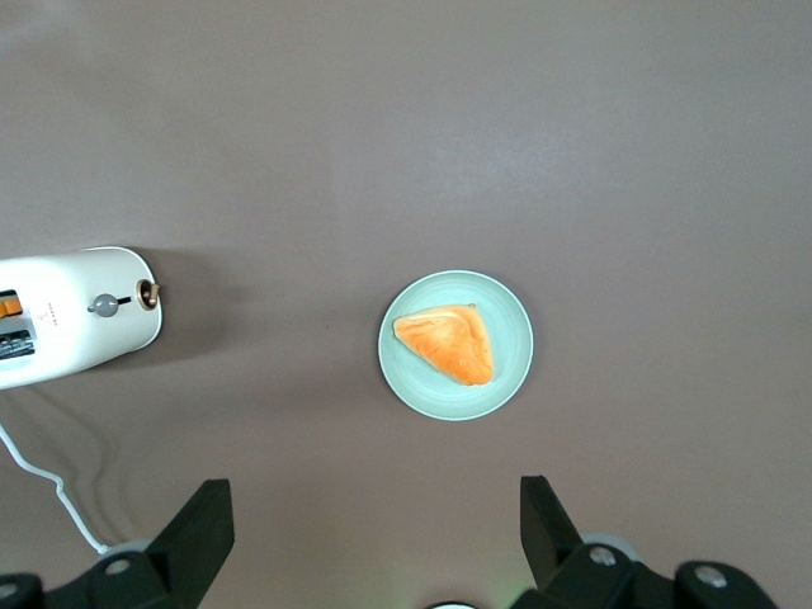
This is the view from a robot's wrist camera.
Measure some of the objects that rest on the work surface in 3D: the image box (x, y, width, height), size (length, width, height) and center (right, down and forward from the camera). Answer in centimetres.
light green plate: [378, 270, 155, 151]; [19.8, 19.7, 1.8]; [6.6, 5.6, 64.6] cm

